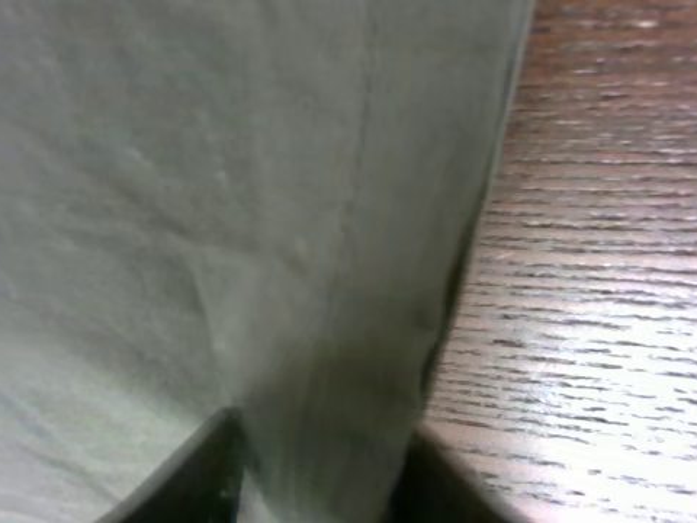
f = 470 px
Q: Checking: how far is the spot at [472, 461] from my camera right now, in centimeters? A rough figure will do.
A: 10
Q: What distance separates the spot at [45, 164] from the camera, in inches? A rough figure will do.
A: 3
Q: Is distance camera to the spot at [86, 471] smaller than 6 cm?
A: no
